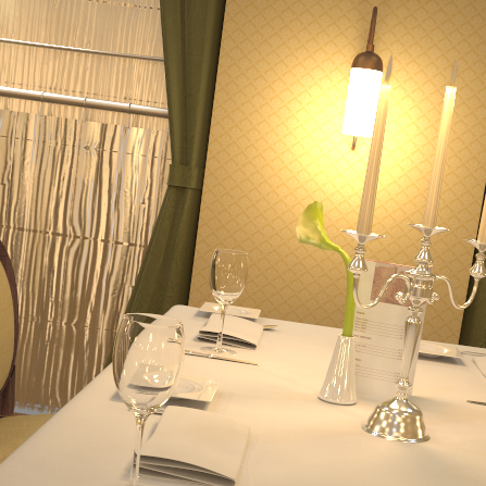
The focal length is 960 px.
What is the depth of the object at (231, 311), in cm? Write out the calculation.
Opposite edges: (200, 305), (260, 314)
Actual span ≈ 16.5 cm
Apparent span = √((260 − 200)² + (314 − 305)²) = 61 px
Depth = focal length × actual span ÷ apparent span = 960 × 16.5 ÷ 61 = 259.7 cm
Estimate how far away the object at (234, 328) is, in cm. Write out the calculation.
Opposite edges: (201, 327), (261, 336)
Actual span ≈ 14.9 cm
Apparent span = √((261 − 201)² + (336 − 327)²) = 61 px
Depth = focal length × actual span ÷ apparent span = 960 × 14.9 ÷ 61 = 234.5 cm
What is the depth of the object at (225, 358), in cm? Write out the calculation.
Opposite edges: (184, 352), (257, 362)
Actual span ≈ 16.1 cm
Apparent span = √((257 − 184)² + (362 − 352)²) = 74 px
Depth = focal length × actual span ÷ apparent span = 960 × 16.1 ÷ 74 = 208.9 cm
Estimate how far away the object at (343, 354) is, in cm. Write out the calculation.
Opposite edges: (316, 200), (344, 405)
Actual span ≈ 39.8 cm
Apparent span = √((344 − 316)² + (405 − 200)²) = 207 px
Depth = focal length × actual span ÷ apparent span = 960 × 39.8 ÷ 207 = 184.6 cm
